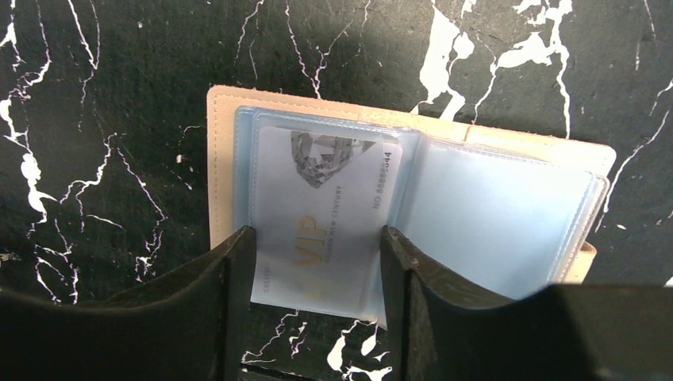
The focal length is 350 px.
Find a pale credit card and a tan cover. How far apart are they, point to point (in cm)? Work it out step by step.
Pale credit card: pixel (325, 175), depth ≈ 13.4 cm
Tan cover: pixel (590, 156), depth ≈ 13.7 cm
Gap across the image ≈ 10.7 cm
Depth gap = 13.7 - 13.4 = 0.3 cm
Straight-line distance = √(gap across the image² + depth gap²) = √(10.7² + 0.3²) = 10.7 cm
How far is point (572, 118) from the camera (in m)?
0.134
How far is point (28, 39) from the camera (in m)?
0.133
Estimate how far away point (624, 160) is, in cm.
13.9
